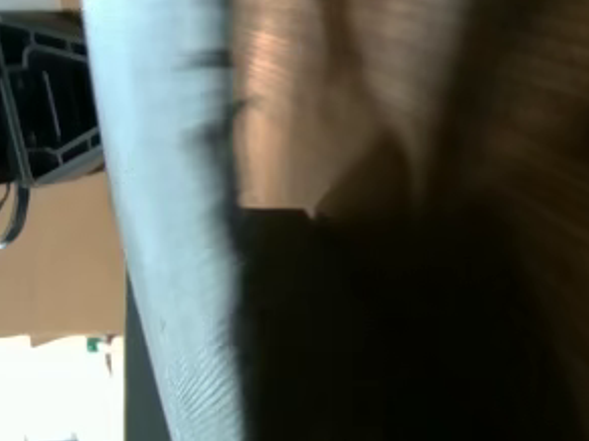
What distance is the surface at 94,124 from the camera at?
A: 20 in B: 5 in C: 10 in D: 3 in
C
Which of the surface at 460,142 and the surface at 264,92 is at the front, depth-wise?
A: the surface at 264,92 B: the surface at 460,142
B
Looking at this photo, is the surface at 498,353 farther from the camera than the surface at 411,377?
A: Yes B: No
B
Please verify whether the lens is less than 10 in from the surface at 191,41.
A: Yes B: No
A
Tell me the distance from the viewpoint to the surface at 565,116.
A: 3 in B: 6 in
B
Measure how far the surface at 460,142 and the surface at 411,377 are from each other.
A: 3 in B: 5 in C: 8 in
A
